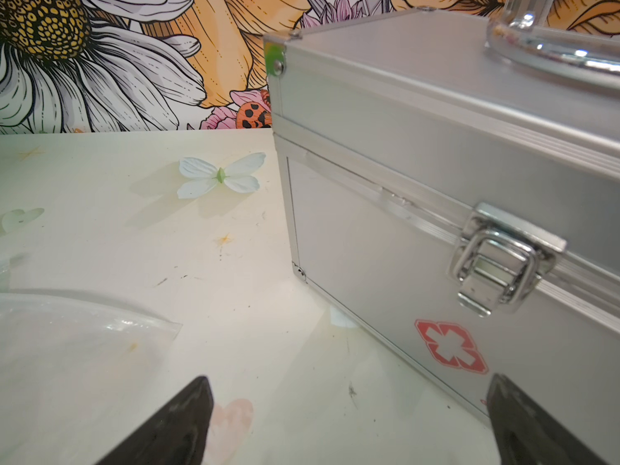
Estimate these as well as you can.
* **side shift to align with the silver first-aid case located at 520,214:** 2.2 in right.
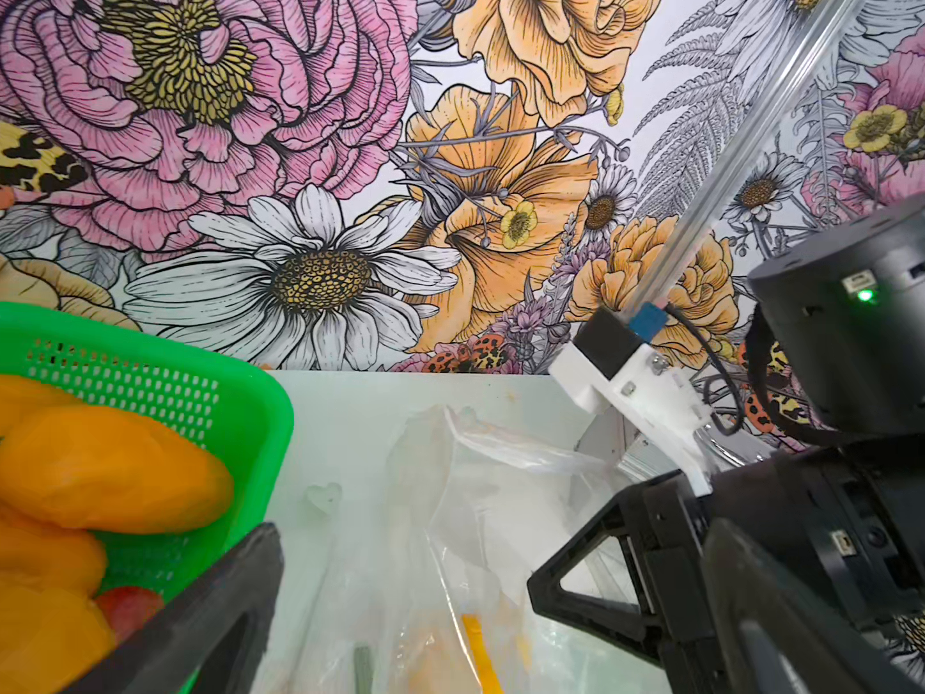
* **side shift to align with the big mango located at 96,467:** 9.3 in left.
